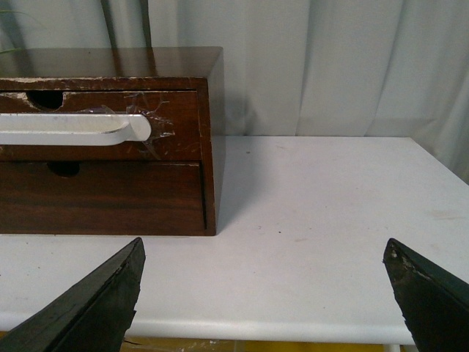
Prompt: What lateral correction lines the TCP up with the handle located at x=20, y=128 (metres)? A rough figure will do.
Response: left by 0.23

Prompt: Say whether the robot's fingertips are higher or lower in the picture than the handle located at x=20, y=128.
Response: lower

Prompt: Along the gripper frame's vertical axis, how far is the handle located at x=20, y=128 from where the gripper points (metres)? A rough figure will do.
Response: down by 0.03

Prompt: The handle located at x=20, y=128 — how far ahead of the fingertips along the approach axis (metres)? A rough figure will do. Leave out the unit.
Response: 0.21

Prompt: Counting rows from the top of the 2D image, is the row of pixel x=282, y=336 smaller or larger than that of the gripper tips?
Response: larger

